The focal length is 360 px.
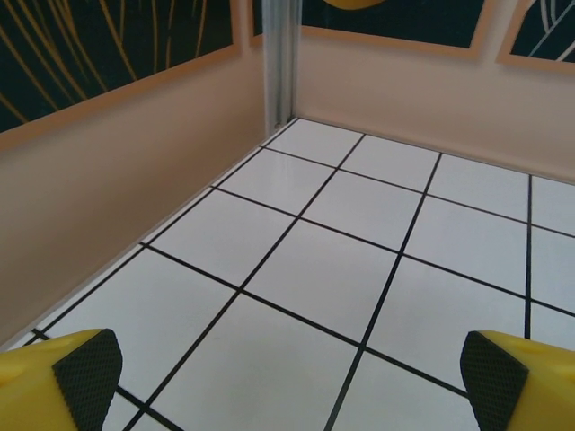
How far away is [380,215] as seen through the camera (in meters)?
0.349

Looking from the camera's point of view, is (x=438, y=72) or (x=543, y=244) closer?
(x=543, y=244)

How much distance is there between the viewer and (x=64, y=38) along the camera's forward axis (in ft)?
0.841

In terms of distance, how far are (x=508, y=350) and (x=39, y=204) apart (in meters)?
0.302

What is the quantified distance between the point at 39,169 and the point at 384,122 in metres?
0.415

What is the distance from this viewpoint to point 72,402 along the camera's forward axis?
0.075 m

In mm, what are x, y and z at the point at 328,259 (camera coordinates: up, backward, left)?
(-35, -304, -36)

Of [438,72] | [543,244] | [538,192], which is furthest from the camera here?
[438,72]

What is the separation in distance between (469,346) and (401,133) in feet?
1.476

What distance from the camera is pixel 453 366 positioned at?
230mm

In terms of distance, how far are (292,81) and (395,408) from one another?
448mm

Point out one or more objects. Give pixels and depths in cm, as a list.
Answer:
- corner post (278, 58): 48.9 cm

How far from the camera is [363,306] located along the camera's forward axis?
0.266 meters

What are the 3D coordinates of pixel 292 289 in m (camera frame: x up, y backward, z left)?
(-0.056, -0.279, -0.005)

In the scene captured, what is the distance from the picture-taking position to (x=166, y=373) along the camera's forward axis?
0.738ft

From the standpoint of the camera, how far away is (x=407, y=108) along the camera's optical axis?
47.5 cm

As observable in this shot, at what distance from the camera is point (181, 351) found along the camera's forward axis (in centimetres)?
23.7

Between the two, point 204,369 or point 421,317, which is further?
point 421,317
